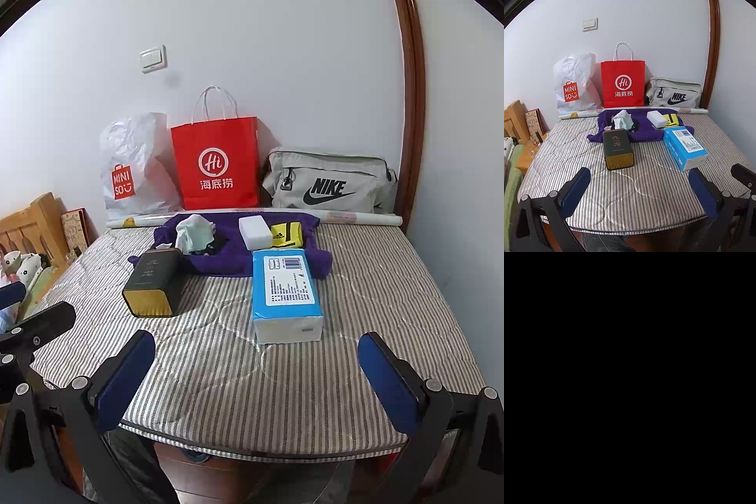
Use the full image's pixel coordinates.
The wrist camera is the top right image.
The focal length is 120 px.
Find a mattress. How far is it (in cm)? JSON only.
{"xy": [642, 184], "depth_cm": 30.0}
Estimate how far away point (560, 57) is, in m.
0.485
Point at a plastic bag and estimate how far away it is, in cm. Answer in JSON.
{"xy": [576, 85], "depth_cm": 48.2}
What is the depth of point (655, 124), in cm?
46.3
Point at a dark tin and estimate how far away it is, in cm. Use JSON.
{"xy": [618, 149], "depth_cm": 31.5}
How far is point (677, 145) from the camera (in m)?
0.345
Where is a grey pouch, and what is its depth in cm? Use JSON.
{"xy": [674, 95], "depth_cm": 62.2}
